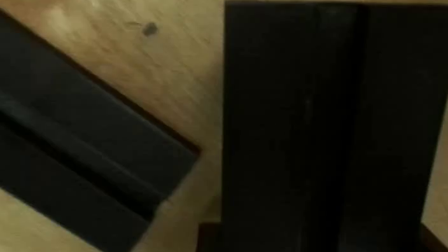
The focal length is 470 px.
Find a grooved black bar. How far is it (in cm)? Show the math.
Position in the image: (338, 67)
Opposite edges: (223, 174), (428, 180)
Span in the image = √((428 - 223)² + (180 - 174)²) = 205 px
True span ≈ 6.3 cm
Distance = focal length · true span / span in the image = 470 · 6.3 / 205 = 14.4 cm
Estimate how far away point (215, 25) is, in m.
0.196
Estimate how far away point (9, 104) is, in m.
0.201
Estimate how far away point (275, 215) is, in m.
0.143
